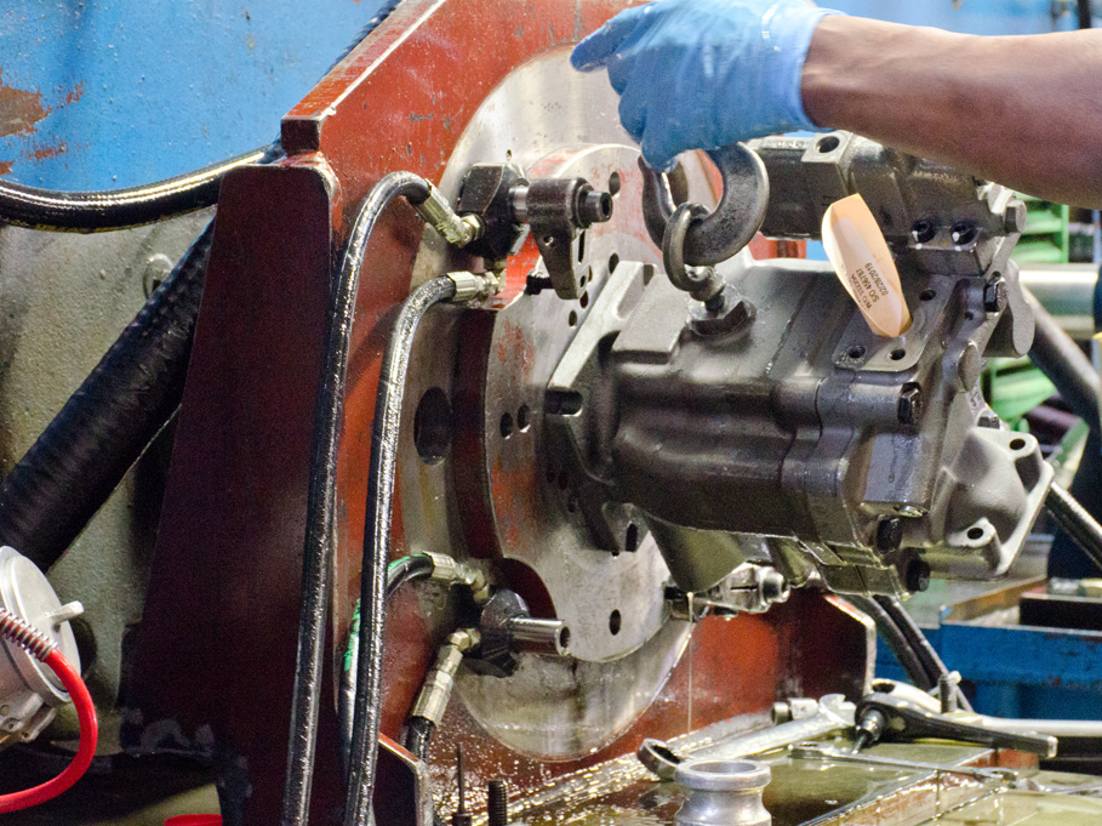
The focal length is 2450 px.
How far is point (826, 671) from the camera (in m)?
2.407
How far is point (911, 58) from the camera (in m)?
1.799
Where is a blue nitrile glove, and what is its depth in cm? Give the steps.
Pixel: (707, 67)
Endpoints: (576, 67), (832, 11)
Apparent size = sqrt((832 - 576)**2 + (67 - 11)**2) = 262 px
Real size ~ 19.9 cm
Distance = focal length * real size / apparent size = 2450 * 19.9 / 262 = 186.1 cm
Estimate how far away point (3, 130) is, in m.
2.102
